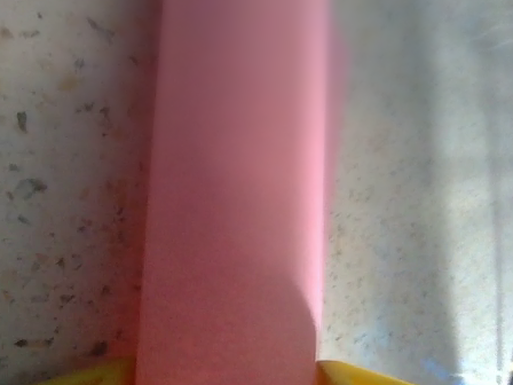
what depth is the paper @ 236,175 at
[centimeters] 7.8
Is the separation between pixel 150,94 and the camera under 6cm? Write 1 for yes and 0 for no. 0
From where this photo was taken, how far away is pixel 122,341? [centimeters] 9.4
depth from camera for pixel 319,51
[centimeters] 9.2
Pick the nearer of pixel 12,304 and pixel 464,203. pixel 12,304
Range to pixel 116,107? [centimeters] 9.4
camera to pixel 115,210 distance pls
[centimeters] 9.3
